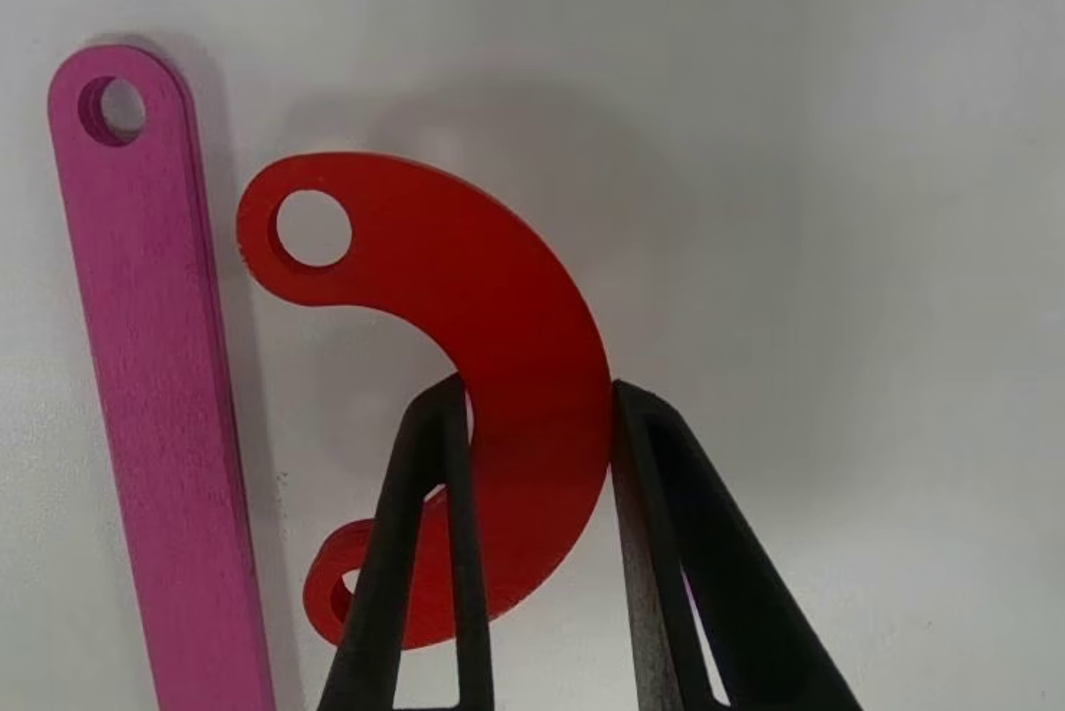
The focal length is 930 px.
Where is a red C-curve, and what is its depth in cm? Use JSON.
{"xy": [448, 263], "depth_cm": 11.5}
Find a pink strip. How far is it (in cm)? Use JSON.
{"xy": [134, 202], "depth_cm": 13.1}
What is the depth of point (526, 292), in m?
0.12
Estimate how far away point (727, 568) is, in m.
0.10
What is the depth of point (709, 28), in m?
0.13
